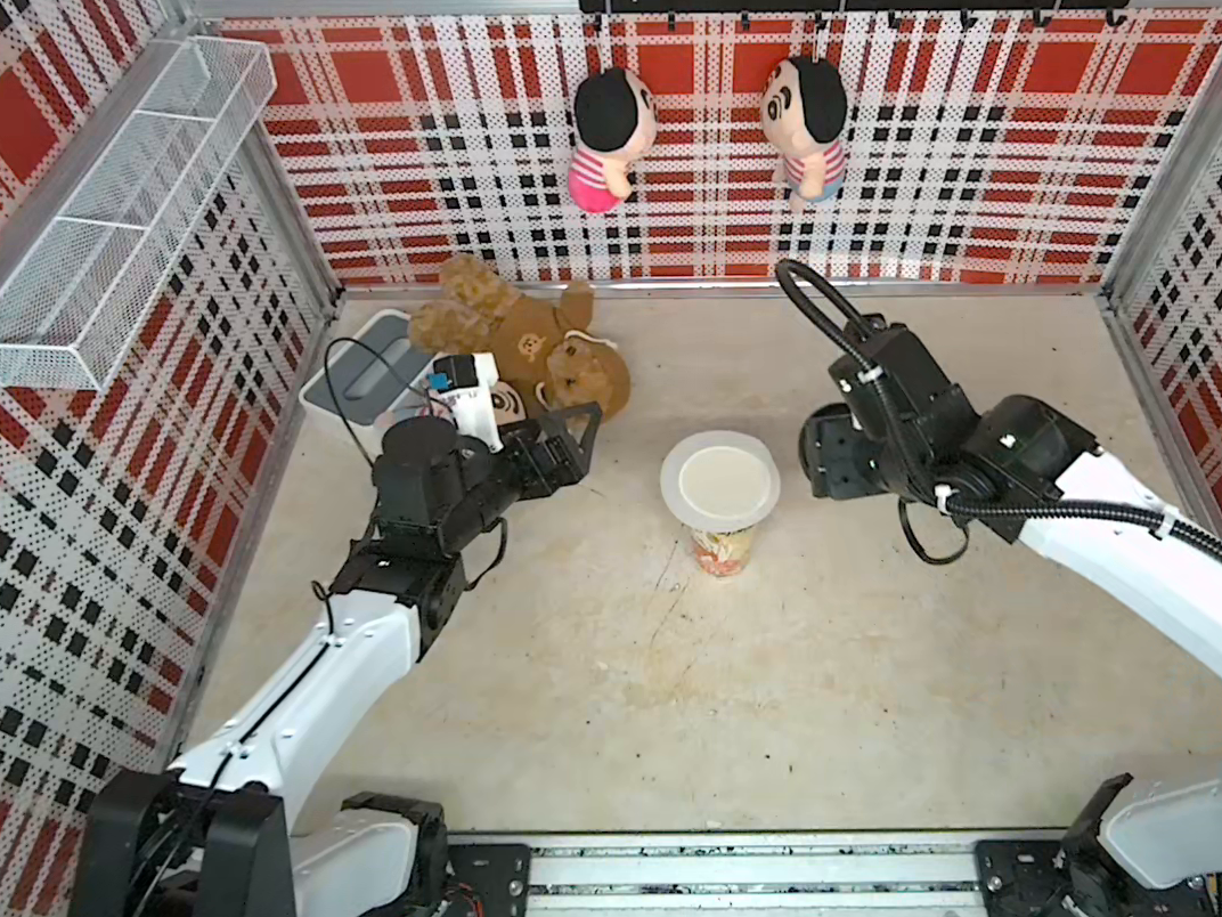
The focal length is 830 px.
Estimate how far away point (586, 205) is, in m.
1.03
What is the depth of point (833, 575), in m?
0.95
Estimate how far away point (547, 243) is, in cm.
124.9
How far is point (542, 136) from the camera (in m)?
1.09
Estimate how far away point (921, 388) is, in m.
0.56
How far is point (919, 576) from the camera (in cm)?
94.8
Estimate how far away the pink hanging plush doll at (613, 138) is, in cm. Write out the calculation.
Actual size ≈ 16.7 cm
Opposite edges: (613, 65), (613, 211)
Size in the image = 211 - 65 = 146 px
Depth = focal length · actual size / size in the image = 830 · 16.7 / 146 = 94.9 cm
